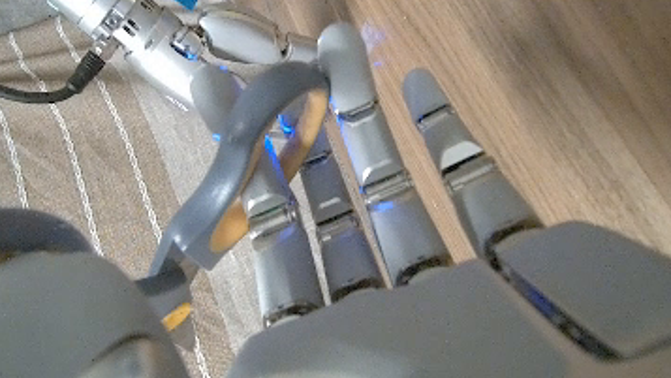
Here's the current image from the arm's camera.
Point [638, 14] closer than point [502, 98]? Yes.
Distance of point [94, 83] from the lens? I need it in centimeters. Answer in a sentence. The camera's distance to point [94, 83] comes out to 87.7 cm.
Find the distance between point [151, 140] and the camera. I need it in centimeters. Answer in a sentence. The image puts point [151, 140] at a depth of 83.9 cm.
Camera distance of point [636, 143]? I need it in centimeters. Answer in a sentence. Point [636, 143] has a depth from the camera of 16.6 cm.
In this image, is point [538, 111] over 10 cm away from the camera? Yes.
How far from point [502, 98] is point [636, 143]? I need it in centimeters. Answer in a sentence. The 3D distance between point [636, 143] and point [502, 98] comes to 7.0 cm.
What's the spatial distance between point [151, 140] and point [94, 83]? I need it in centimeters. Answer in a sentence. The Euclidean distance from point [151, 140] to point [94, 83] measures 19.3 cm.
